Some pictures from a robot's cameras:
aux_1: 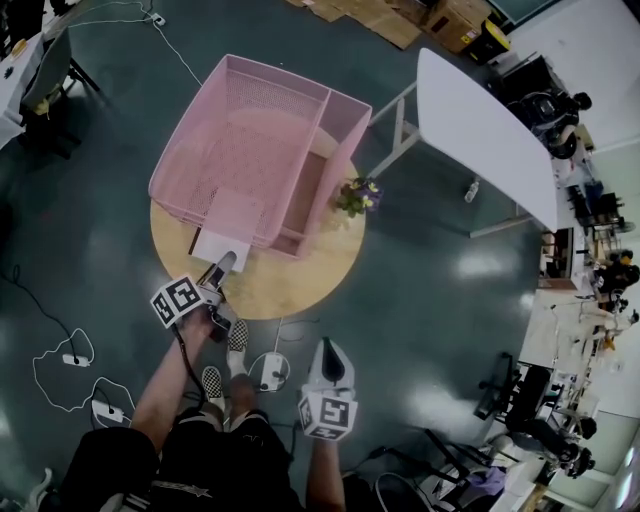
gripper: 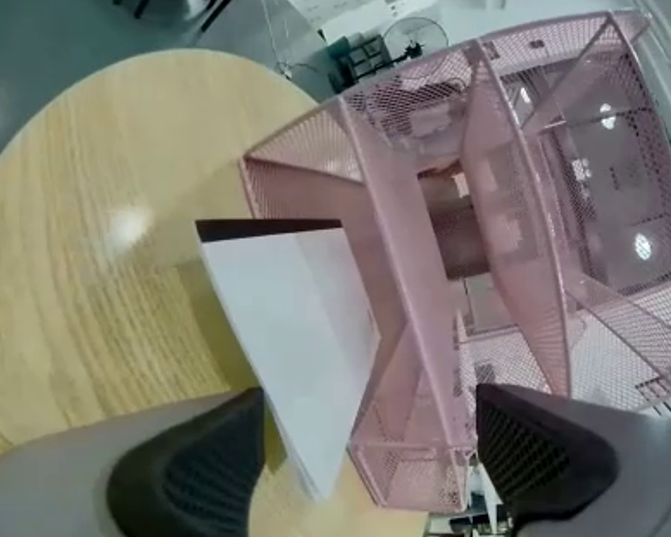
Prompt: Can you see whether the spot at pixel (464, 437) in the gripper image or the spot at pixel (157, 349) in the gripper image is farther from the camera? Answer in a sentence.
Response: The spot at pixel (464, 437) in the gripper image is the more distant one.

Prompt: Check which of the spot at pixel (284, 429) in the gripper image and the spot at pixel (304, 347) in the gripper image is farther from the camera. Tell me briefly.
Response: Farther: the spot at pixel (304, 347) in the gripper image

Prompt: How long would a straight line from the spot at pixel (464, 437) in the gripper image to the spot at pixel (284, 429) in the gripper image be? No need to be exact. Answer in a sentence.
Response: I get 12 centimetres.

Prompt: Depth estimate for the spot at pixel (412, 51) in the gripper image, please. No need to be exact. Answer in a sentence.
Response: I'd estimate 228 centimetres.

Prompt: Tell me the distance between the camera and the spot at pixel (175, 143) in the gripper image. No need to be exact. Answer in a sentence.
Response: Its depth is about 12 centimetres.

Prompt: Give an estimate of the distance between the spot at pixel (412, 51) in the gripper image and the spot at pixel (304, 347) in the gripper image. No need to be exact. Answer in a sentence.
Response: I'd say 336 centimetres.

